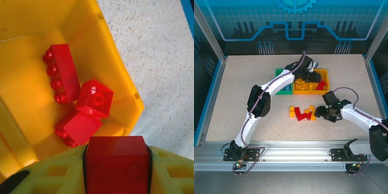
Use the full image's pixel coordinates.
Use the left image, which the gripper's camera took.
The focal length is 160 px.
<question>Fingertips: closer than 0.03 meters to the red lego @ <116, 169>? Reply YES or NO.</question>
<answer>YES</answer>
